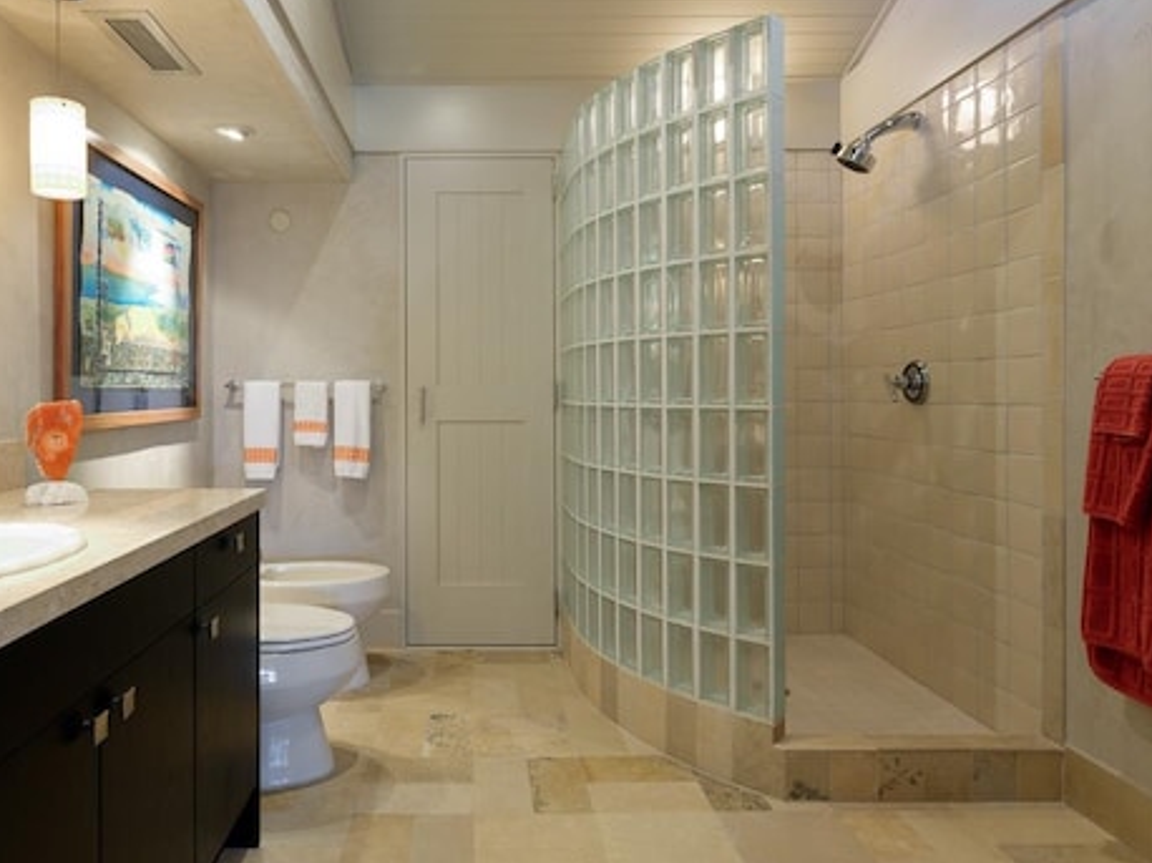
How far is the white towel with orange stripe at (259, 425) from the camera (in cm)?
323.2
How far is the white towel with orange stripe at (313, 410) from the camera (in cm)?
323.6
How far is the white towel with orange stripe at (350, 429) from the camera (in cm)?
322.3
